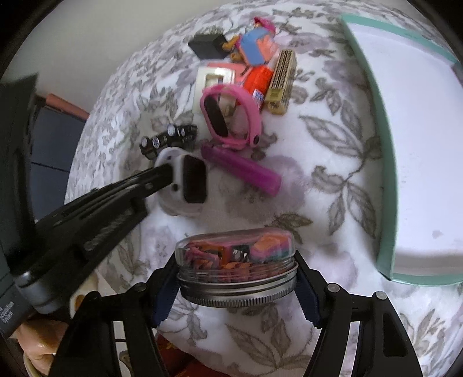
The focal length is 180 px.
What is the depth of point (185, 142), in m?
0.175
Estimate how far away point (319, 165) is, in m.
0.124
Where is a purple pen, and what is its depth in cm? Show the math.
Location: (261, 177)
Edges: (235, 176), (245, 158)
Size in pixels = √((245 - 235)² + (176 - 158)²) = 21 px
Actual size ≈ 1.6 cm
Depth = focal length · actual size / size in pixels = 180 · 1.6 / 21 = 13.7 cm
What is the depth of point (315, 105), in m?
0.130
